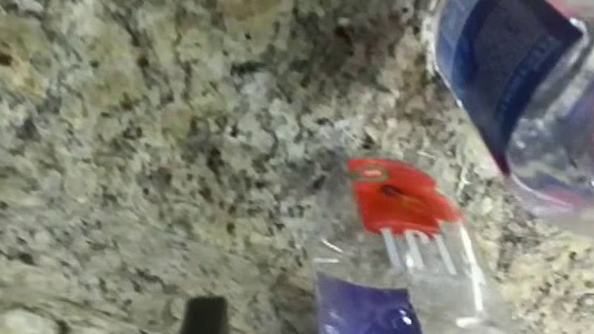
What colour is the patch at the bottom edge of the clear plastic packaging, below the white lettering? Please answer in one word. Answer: Purple
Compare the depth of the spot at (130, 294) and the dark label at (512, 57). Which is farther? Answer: spot at (130, 294)
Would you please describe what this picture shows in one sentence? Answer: A clear plastic package with red and purple printing lies on a speckled stone-like surface, with part of a clear bottle with a dark blue label at the upper right.
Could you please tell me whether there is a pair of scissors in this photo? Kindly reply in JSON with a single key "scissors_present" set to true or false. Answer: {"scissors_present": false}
